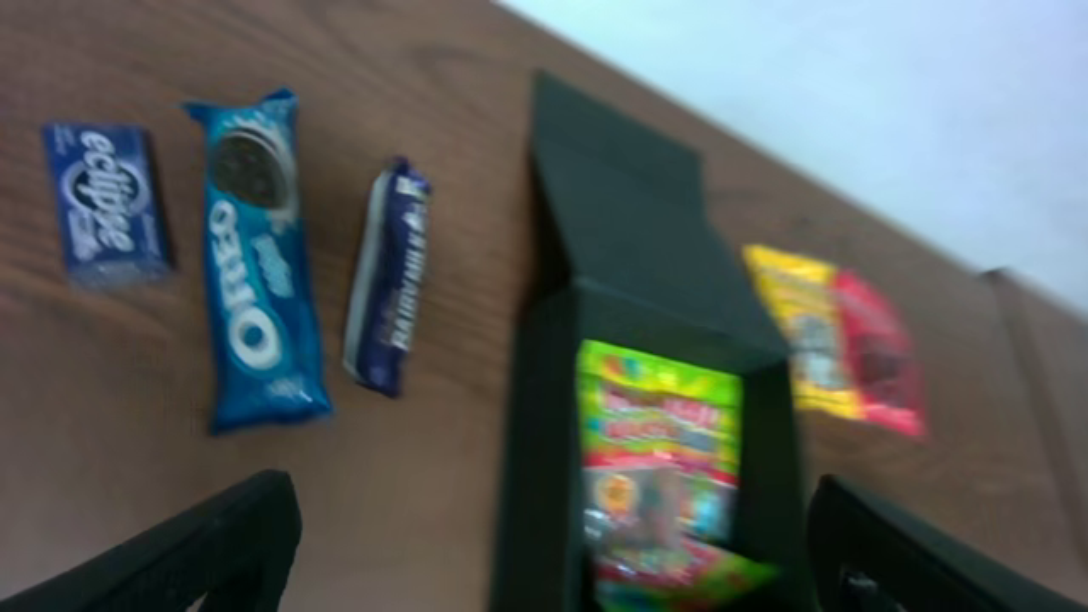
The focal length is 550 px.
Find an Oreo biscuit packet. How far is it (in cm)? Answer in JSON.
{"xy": [266, 332], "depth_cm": 26.2}
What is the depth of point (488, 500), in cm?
33.5
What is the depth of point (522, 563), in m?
0.300
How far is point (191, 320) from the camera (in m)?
0.281
